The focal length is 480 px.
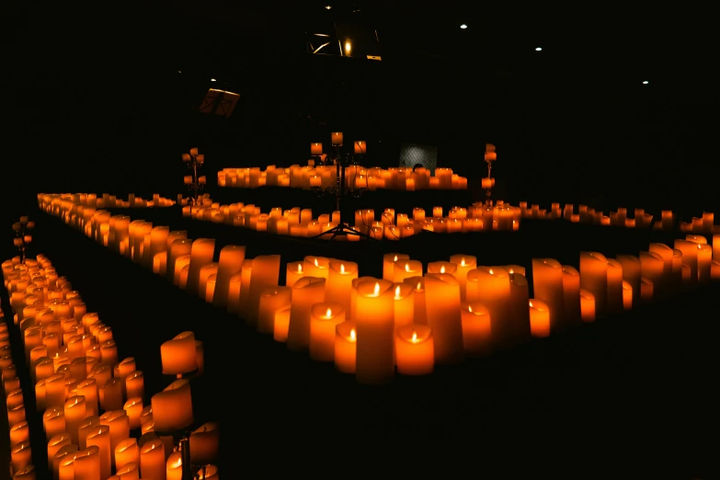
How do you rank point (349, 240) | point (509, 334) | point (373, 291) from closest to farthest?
point (373, 291), point (509, 334), point (349, 240)

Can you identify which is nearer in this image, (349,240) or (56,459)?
(56,459)

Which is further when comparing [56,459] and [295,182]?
[295,182]

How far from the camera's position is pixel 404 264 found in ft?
4.13

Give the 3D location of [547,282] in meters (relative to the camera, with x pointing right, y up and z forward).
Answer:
(0.47, -0.11, 1.21)

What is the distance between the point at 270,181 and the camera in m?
4.70

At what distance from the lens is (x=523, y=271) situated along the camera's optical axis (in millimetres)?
1316

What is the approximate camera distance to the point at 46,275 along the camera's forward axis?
387cm

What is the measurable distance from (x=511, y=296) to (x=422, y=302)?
21 cm

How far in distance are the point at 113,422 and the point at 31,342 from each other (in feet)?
4.54

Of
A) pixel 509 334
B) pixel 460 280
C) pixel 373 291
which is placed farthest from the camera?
pixel 460 280

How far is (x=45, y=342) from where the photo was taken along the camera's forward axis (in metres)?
2.56

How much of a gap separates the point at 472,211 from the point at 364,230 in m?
1.01

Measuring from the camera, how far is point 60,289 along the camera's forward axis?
3482mm

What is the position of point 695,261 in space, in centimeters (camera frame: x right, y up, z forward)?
(117, -8, 170)

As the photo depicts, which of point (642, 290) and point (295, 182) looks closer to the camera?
point (642, 290)

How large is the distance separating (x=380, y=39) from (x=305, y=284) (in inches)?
177

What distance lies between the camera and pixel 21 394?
2.38 meters

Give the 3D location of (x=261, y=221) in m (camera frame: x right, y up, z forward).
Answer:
(-0.71, 0.14, 3.51)

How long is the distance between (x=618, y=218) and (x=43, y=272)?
15.7 ft

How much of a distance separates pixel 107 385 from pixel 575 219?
3858 millimetres

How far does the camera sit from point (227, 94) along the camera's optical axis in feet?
23.0

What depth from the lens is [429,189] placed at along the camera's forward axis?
431 cm
